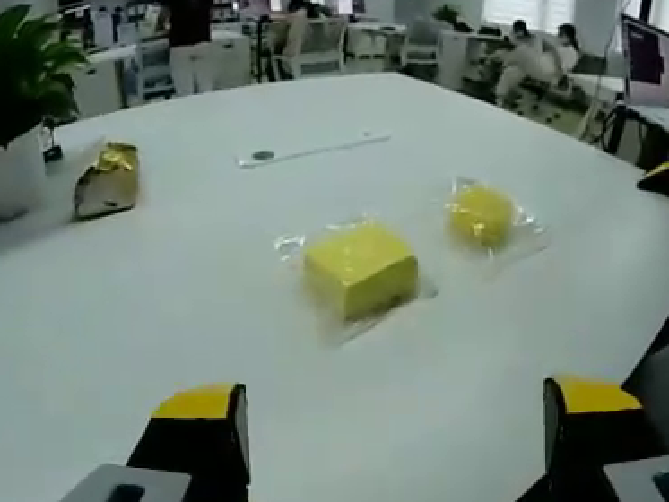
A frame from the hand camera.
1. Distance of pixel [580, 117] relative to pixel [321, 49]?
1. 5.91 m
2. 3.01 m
2
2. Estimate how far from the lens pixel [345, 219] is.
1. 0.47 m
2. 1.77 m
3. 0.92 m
1
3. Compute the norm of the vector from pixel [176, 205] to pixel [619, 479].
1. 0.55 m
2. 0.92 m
1
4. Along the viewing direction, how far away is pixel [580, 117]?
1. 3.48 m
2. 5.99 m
1
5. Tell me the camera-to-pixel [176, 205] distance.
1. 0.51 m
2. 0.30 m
1
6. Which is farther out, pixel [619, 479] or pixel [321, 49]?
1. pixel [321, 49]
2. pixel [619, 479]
1
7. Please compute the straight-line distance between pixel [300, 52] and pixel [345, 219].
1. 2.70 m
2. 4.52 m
1
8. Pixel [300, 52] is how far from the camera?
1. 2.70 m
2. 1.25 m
1
